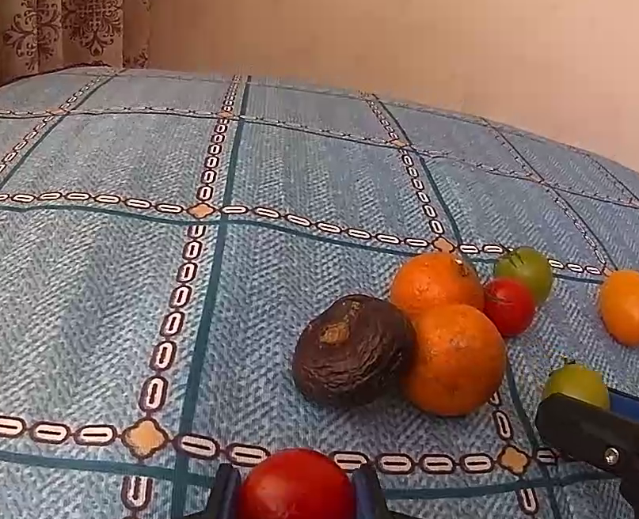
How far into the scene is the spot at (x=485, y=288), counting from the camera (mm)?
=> 209 mm, roughly.
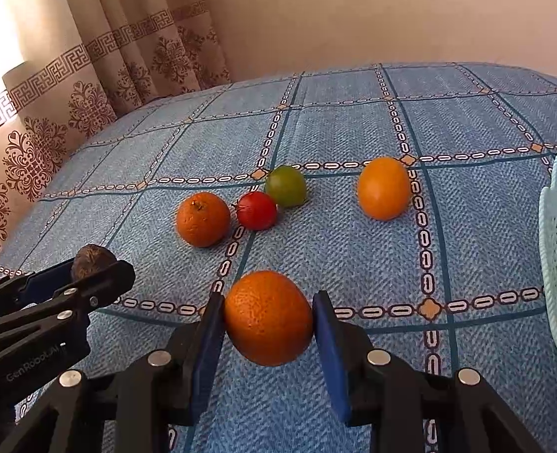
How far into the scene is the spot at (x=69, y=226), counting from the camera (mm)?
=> 273 mm, roughly.
